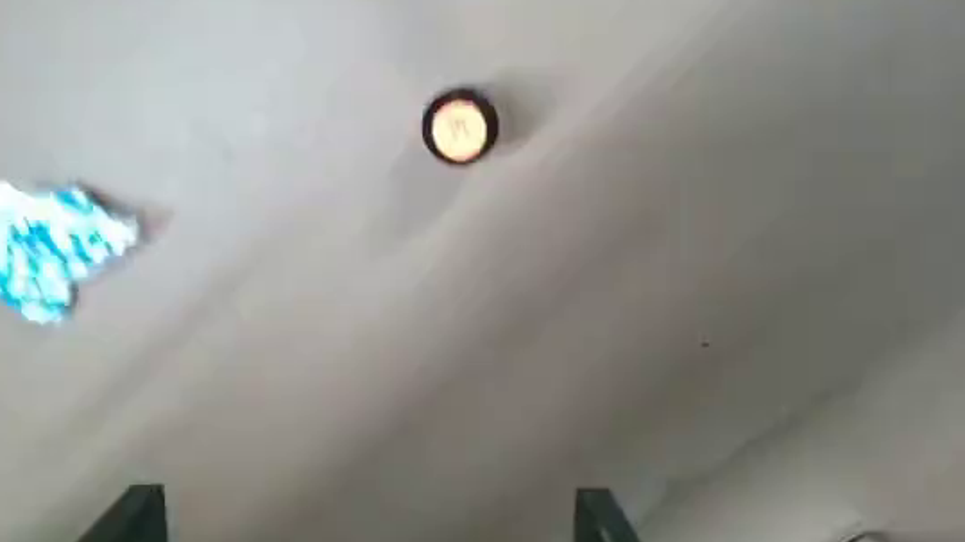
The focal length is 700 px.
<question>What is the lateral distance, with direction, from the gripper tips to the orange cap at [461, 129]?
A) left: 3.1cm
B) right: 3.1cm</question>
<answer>B) right: 3.1cm</answer>
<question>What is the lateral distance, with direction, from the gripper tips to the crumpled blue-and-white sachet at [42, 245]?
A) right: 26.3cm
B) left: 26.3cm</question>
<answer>B) left: 26.3cm</answer>
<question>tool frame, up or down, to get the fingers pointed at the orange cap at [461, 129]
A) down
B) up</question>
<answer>B) up</answer>
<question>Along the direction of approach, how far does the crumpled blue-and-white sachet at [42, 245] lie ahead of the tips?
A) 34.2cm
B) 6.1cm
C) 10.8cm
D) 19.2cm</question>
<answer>A) 34.2cm</answer>
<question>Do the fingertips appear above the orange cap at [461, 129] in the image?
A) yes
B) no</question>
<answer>B) no</answer>
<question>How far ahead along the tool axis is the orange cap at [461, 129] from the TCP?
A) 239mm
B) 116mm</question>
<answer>A) 239mm</answer>
